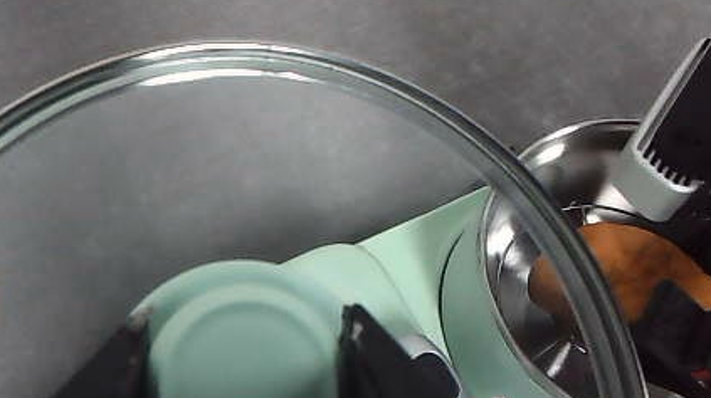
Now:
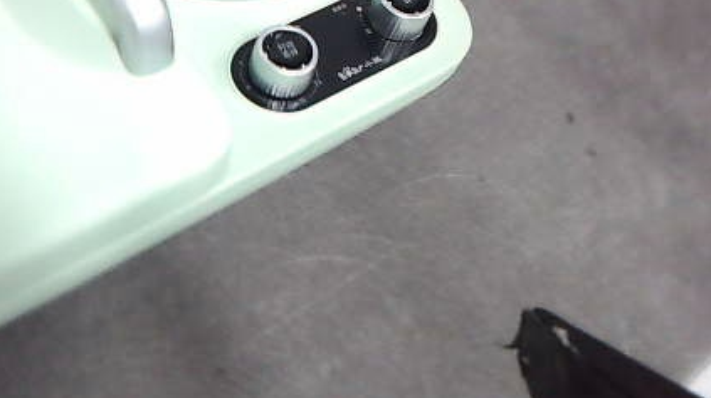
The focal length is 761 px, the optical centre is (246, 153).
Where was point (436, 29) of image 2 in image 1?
out of view
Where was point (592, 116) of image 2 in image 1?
out of view
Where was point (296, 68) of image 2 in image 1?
out of view
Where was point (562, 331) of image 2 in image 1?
on the gripper
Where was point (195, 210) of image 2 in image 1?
out of view
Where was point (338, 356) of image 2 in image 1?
out of view
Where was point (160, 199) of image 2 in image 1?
out of view
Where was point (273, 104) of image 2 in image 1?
out of view
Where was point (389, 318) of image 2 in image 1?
out of view
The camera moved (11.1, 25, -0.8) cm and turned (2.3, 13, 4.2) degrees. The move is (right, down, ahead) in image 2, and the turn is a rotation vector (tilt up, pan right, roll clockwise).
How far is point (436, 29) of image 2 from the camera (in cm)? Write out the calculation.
Match in image 1: out of view, so can't triangulate
Depth by eye ≈ 43.2 cm
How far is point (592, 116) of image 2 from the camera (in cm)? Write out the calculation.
Match in image 1: out of view, so can't triangulate
Depth by eye ≈ 50.3 cm
